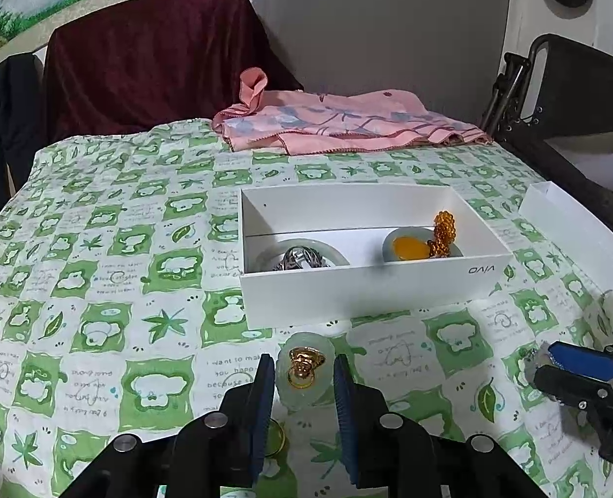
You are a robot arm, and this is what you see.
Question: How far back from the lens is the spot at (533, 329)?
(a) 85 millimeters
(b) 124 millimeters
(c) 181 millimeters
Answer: (c) 181 millimeters

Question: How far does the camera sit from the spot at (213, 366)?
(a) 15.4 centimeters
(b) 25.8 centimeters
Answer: (a) 15.4 centimeters

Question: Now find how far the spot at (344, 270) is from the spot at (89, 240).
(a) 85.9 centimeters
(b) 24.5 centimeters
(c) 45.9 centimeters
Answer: (b) 24.5 centimeters

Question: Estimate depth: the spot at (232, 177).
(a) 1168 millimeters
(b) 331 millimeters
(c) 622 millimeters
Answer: (b) 331 millimeters

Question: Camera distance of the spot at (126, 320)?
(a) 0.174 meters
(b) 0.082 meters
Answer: (a) 0.174 meters

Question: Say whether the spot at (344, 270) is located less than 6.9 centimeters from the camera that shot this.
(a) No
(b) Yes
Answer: (a) No

